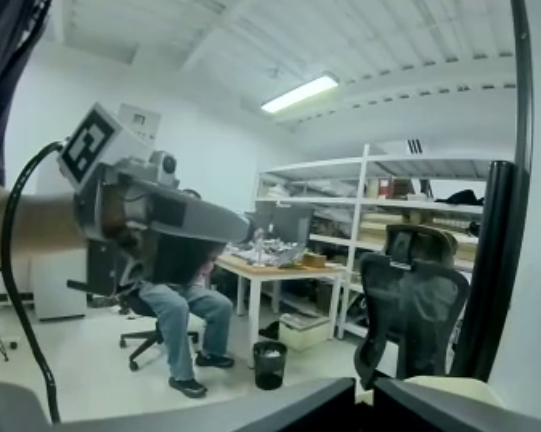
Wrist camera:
Q1. Which one's nearer, the point at (239,294) or the point at (416,347)? Reply in plain English.
A1. Of the two, the point at (239,294) and the point at (416,347), the one nearest the camera is the point at (416,347).

Q2. Which one's nearer, the point at (414,135) or the point at (190,331)? Reply in plain English.
A2. Of the two, the point at (414,135) and the point at (190,331), the one nearest the camera is the point at (190,331).

Q3. Which one's nearer, the point at (278,235) or the point at (164,302)? Reply in plain English.
A3. Of the two, the point at (278,235) and the point at (164,302), the one nearest the camera is the point at (164,302).

